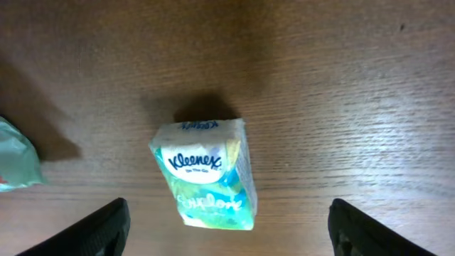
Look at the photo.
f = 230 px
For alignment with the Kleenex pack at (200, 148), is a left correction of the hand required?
yes
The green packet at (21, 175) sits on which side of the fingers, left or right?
left
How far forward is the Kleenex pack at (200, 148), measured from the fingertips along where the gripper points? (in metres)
0.026 metres
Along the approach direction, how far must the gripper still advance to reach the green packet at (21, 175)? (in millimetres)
71 millimetres
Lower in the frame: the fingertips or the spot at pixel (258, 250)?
the spot at pixel (258, 250)
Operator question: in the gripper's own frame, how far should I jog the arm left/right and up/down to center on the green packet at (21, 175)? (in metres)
left 0.156 metres, down 0.035 metres
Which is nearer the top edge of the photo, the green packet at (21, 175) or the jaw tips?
the green packet at (21, 175)
